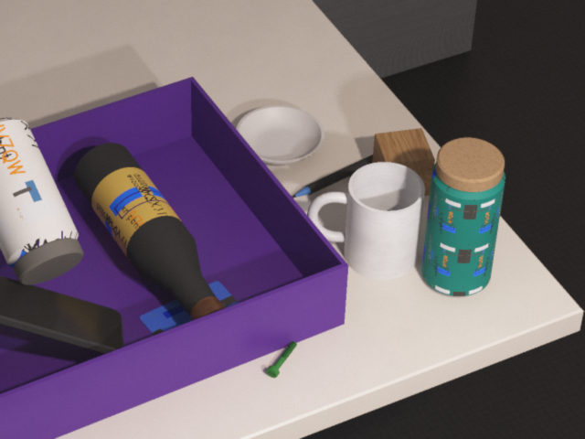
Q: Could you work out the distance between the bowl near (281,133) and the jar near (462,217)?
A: 0.30 m
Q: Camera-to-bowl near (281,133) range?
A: 1.82 m
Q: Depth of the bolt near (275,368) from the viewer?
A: 1.58 m
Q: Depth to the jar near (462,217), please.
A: 1.59 m
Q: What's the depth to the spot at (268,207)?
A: 1.70 m
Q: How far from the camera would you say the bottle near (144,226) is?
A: 1.64 m
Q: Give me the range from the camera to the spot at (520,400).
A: 2.64 m
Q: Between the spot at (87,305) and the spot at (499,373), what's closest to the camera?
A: the spot at (87,305)
